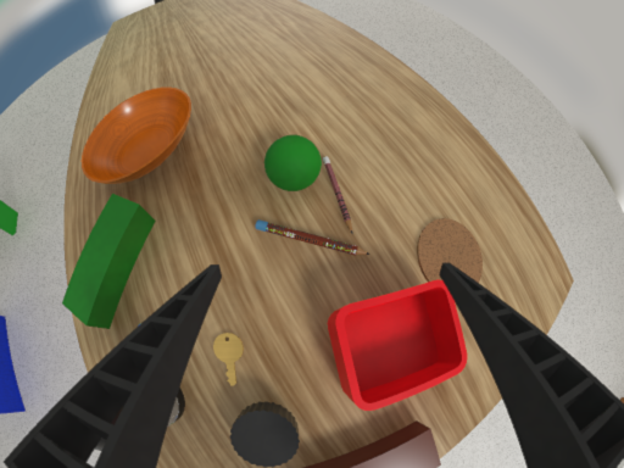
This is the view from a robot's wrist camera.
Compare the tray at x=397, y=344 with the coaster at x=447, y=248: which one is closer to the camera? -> tray
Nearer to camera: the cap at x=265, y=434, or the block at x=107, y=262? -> cap
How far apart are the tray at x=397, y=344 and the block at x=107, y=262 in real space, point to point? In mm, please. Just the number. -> 279
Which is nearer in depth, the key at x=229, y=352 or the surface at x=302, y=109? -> key at x=229, y=352
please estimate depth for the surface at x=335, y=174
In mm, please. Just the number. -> 272
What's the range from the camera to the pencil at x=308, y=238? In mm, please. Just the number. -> 231
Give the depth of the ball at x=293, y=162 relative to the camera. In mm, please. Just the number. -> 212
